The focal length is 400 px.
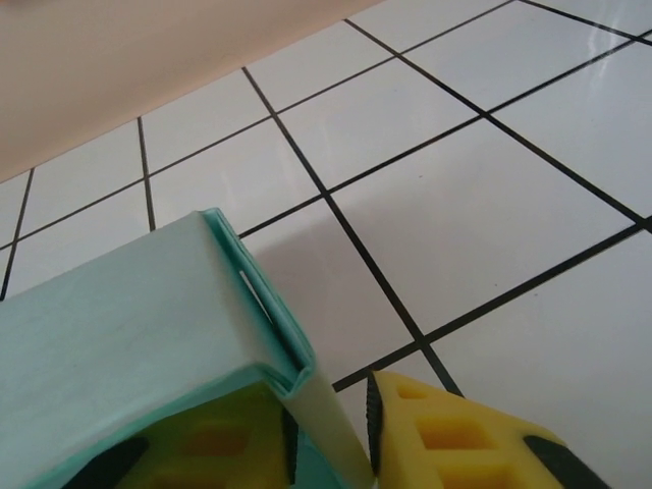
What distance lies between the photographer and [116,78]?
0.353 metres

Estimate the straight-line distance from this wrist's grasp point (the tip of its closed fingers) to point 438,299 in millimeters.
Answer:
82

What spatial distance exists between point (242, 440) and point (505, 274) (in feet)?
0.424

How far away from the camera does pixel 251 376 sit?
86 mm

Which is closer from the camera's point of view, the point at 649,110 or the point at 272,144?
the point at 649,110

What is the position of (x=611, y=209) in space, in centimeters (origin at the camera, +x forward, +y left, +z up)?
(16.4, -11.8, 1.6)

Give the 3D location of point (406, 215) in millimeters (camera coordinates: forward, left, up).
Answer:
(193, -39, 16)

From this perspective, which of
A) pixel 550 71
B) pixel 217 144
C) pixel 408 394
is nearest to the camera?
pixel 408 394

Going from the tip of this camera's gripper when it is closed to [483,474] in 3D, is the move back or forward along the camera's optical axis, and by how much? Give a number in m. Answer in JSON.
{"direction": "back", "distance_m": 0.036}

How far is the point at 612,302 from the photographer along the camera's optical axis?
0.142 metres

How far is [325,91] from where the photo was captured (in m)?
0.289

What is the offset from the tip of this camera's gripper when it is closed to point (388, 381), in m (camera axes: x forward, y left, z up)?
(-0.009, -0.011, 0.007)

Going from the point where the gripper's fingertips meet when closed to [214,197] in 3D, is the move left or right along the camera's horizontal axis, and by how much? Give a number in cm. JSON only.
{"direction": "left", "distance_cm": 7.0}

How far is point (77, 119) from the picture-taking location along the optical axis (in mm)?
359

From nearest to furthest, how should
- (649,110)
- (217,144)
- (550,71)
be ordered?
(649,110) → (550,71) → (217,144)

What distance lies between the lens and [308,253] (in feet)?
0.641

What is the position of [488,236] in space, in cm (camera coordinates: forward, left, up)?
(17.3, -7.0, 0.5)

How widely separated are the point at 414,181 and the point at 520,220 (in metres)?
0.055

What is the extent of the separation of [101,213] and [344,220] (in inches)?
6.84

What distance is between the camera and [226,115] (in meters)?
0.304

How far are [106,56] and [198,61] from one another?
7.5 cm

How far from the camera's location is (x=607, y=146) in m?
0.186

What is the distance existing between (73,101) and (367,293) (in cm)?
33.5

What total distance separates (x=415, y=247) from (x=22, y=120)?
36.4 centimetres

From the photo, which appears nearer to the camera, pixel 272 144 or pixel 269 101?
pixel 272 144

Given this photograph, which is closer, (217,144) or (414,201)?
(414,201)

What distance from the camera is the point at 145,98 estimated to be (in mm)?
360
